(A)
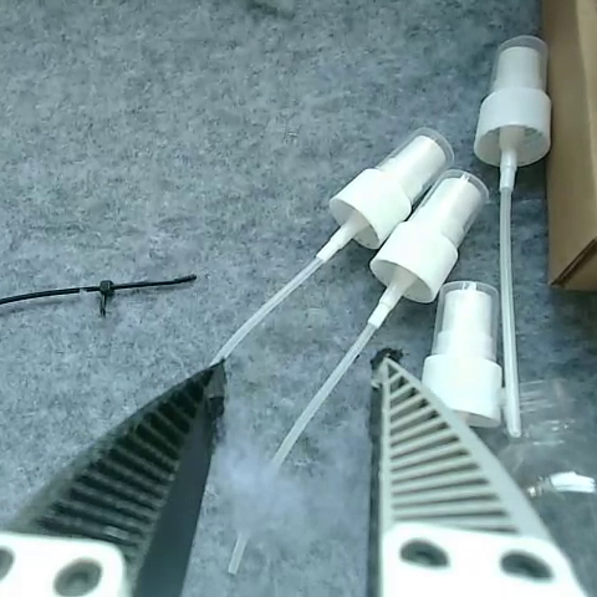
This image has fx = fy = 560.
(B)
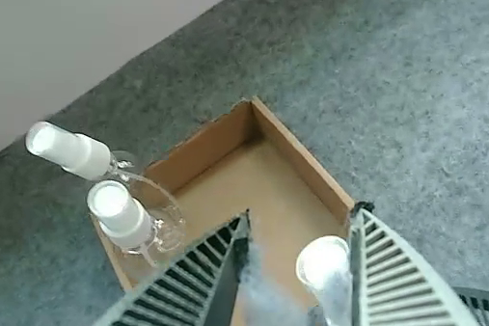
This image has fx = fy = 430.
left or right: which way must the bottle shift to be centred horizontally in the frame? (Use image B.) right
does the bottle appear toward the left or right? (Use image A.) right
